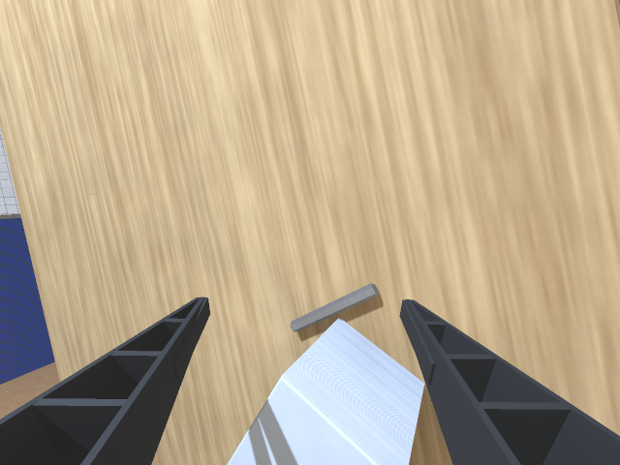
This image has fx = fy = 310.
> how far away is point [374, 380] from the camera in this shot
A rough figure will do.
Close to 16 centimeters.
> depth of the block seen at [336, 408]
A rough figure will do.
Estimated at 13 centimeters.
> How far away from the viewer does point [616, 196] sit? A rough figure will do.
Maybe 13 centimeters.
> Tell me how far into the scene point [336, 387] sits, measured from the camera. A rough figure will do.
Looks like 14 centimeters.
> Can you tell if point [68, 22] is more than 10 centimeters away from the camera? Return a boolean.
True
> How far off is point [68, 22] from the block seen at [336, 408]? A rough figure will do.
My estimate is 38 centimeters.
